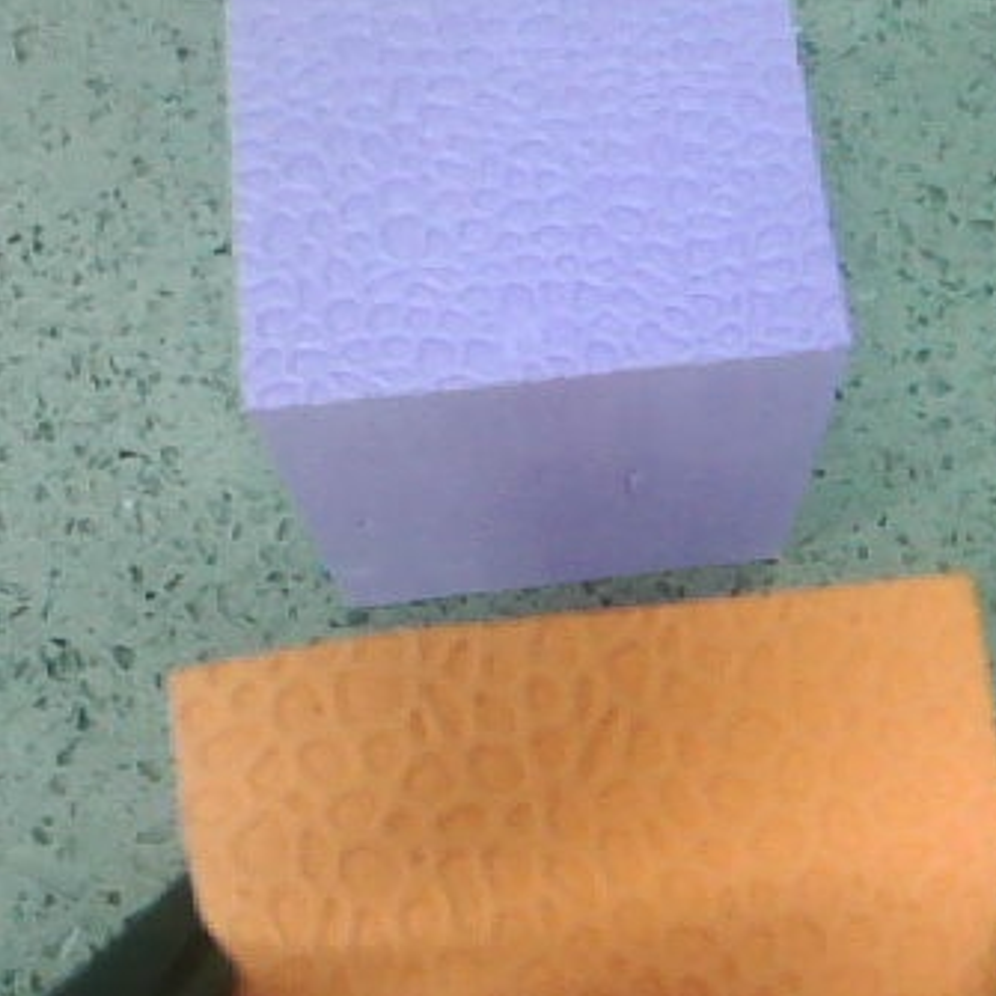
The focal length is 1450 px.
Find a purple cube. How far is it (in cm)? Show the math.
Pixel: (548, 328)
Opposite edges: (243, 289), (837, 270)
Span in the image = sqrt((837 - 243)^2 + (289 - 270)^2) = 594 px
Actual span ≈ 6.1 cm
Depth = focal length * actual span / span in the image = 1450 * 6.1 / 594 = 14.9 cm
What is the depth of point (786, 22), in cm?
16.1
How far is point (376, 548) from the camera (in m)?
0.181
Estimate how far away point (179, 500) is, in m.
0.207
